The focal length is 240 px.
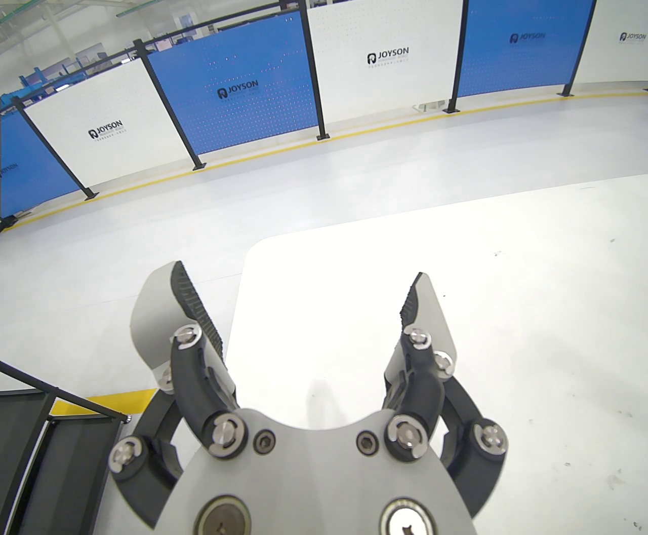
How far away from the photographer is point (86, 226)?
7.069 ft

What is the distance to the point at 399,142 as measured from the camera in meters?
2.203

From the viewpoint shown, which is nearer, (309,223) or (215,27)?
(309,223)

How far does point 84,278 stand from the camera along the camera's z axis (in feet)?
5.388

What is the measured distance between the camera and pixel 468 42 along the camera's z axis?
2.044m

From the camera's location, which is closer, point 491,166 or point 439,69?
point 491,166

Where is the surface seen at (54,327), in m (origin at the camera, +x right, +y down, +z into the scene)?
(-1.593, 0.327, 1.370)

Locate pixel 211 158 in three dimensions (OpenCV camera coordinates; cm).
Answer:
(-111.6, -123.7, 256.2)

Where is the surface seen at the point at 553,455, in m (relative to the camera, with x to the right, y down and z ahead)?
(0.203, 0.155, 0.183)

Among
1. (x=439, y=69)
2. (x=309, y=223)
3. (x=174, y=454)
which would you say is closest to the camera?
(x=174, y=454)

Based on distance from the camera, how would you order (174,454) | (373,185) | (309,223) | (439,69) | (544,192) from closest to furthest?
(174,454)
(544,192)
(309,223)
(373,185)
(439,69)

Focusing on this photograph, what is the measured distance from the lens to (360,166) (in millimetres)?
2019

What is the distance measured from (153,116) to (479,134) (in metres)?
2.990

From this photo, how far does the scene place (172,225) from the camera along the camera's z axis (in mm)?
1898

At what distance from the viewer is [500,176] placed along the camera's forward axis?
5.392 feet

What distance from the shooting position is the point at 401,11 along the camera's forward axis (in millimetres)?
1821

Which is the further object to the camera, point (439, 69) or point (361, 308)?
point (439, 69)

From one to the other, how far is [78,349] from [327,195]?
1.795m

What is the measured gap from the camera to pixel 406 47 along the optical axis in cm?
201.4

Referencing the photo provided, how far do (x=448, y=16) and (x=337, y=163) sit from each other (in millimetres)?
1581

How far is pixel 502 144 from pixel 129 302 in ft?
9.826

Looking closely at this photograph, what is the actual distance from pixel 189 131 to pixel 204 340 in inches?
111.81

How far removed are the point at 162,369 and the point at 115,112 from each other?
10.021ft
